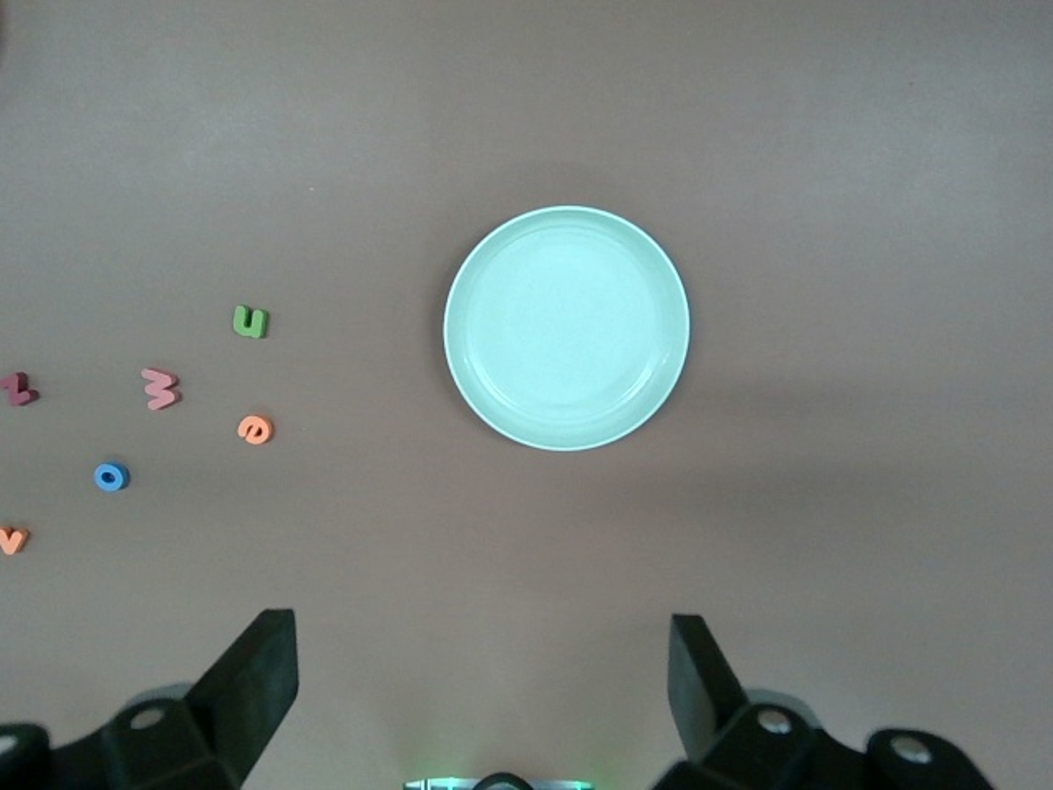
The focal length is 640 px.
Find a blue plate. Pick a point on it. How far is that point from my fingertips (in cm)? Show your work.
Where the fingertips would meet: at (488, 629), depth ~ 16.4 cm
Blue plate: at (565, 329), depth ~ 53.5 cm
Ahead = object depth - fingertip depth = 53.5 - 16.4 = 37.1 cm
Right of the fingertips ~ 4.0 cm
Down from the fingertips ~ -11.6 cm
Total distance = sqrt(ahead**2 + right**2 + down**2) = sqrt(37.1**2 + 4.0**2 + (-11.6)**2) = 39.1 cm
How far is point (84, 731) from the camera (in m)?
0.629
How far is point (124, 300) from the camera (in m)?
0.524
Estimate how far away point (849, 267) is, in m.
0.531
